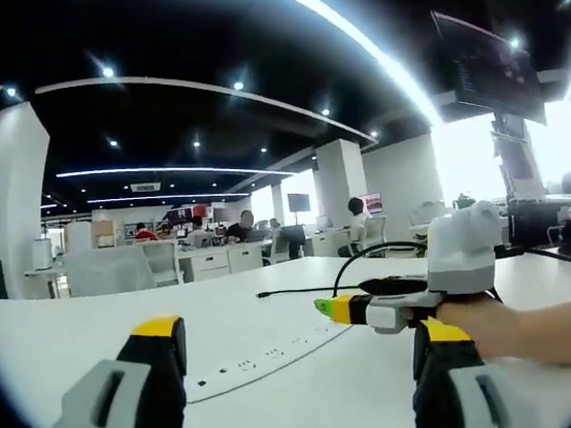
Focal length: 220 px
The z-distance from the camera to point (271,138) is 4.37 metres.
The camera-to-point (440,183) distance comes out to 4.01 metres.
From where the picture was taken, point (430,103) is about 2.91 metres away.
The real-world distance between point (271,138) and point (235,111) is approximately 1.27 metres.
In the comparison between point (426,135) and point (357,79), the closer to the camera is point (357,79).
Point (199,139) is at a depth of 3.90 metres.
